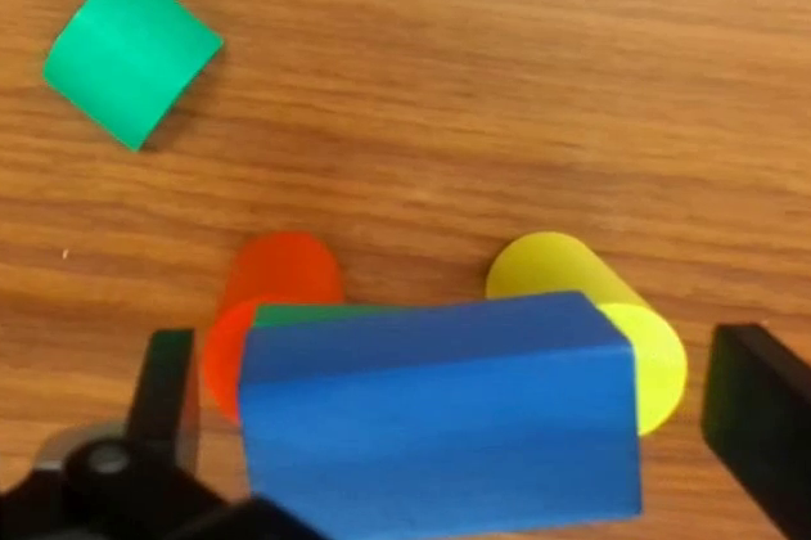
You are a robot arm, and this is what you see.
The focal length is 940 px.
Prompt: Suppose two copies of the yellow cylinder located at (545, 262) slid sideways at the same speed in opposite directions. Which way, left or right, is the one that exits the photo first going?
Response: right

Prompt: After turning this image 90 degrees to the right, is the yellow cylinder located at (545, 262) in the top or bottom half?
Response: bottom

